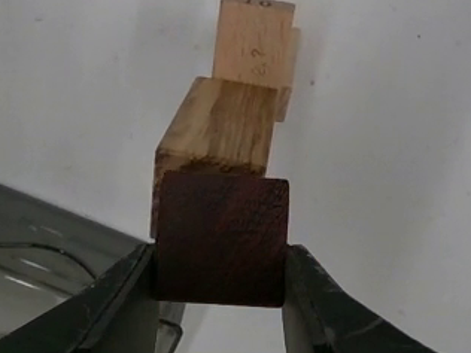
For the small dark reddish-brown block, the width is 1.1 in.
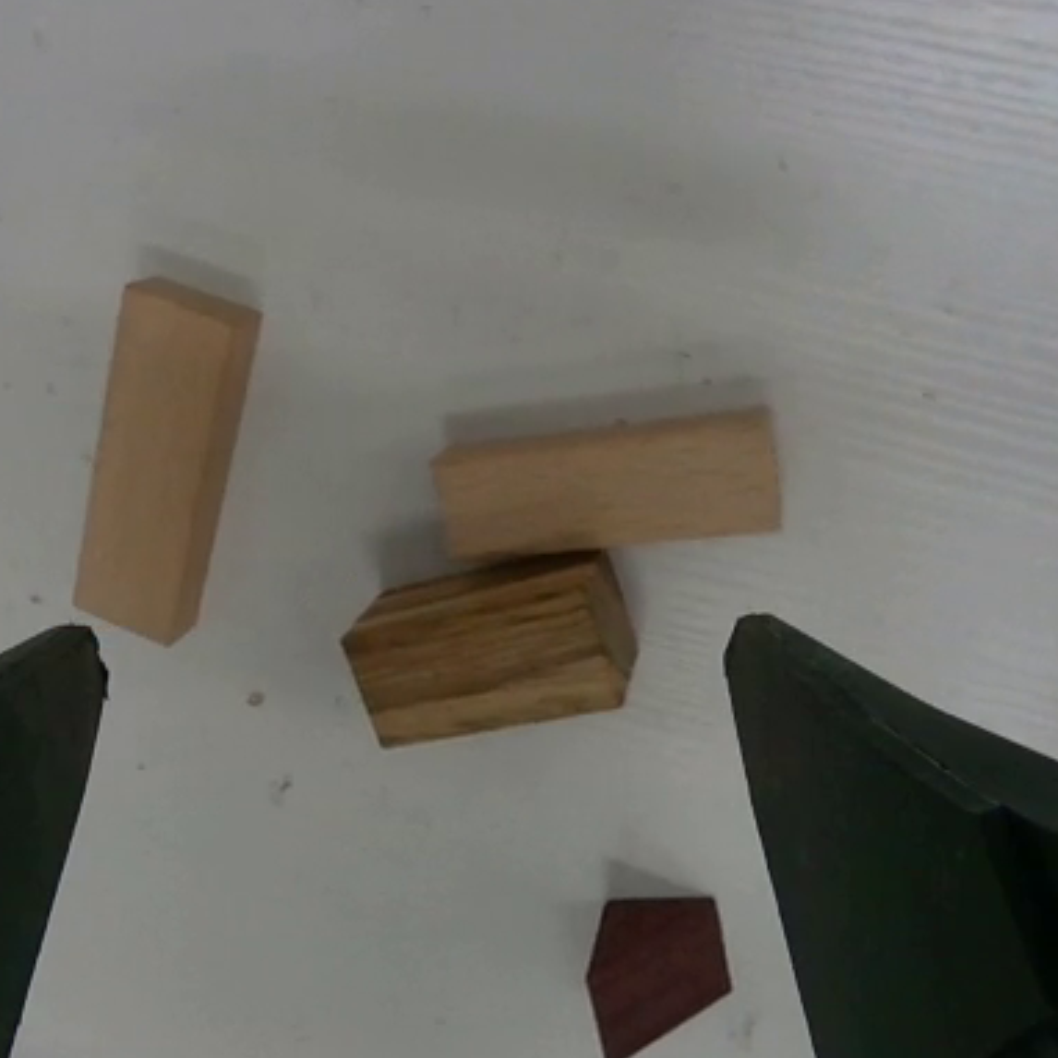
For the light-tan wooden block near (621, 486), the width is 1.0 in.
